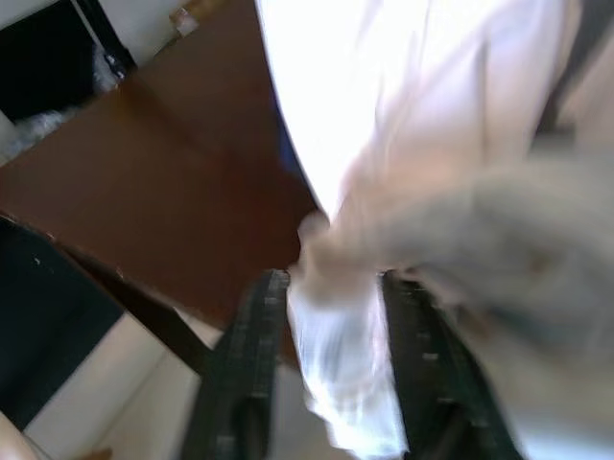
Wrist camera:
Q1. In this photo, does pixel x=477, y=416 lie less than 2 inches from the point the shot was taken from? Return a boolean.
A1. false

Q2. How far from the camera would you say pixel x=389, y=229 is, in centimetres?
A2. 9.5

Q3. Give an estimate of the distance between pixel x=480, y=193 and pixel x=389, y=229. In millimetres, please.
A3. 24

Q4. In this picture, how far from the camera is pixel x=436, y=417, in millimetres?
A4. 69

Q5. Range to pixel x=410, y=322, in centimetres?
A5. 8.3

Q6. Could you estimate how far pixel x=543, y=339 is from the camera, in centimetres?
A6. 8.3

